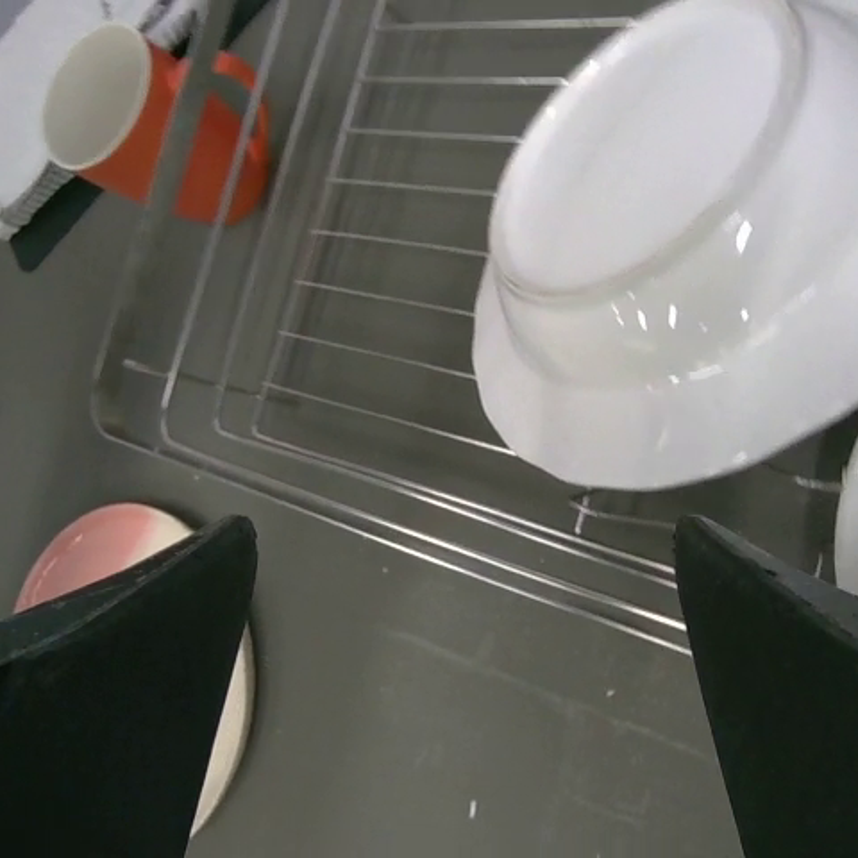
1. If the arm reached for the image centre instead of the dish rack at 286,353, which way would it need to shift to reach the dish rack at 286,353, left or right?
left
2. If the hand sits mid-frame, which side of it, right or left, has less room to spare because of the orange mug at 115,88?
left
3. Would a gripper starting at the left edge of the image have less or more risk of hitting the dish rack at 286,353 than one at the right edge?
more
